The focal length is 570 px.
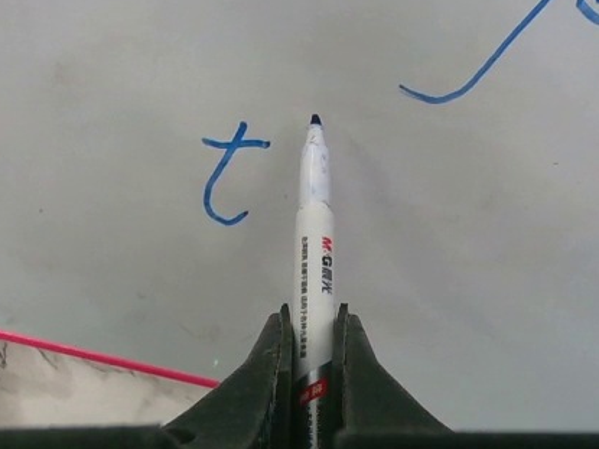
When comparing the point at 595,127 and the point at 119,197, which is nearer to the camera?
the point at 595,127

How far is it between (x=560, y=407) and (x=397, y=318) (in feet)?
0.316

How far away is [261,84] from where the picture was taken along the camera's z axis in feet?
0.570

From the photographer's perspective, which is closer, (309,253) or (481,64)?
(309,253)

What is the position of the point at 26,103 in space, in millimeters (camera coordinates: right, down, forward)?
(-87, -39, 189)

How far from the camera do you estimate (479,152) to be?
0.580 ft

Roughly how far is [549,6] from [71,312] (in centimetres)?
21.5

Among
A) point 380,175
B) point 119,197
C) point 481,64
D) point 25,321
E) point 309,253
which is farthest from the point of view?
point 25,321

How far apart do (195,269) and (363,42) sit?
0.110 m

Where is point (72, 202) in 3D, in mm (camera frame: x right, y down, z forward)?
(-82, -8, 212)

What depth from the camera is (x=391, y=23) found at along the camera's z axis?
0.157 meters

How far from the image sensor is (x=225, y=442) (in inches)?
2.66

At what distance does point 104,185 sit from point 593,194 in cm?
16.7

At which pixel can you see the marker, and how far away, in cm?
(313, 236), 13.9 cm

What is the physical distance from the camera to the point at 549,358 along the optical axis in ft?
0.754

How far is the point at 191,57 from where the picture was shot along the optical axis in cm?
17.2

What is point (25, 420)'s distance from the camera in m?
0.303

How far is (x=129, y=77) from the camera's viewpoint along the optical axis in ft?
0.588
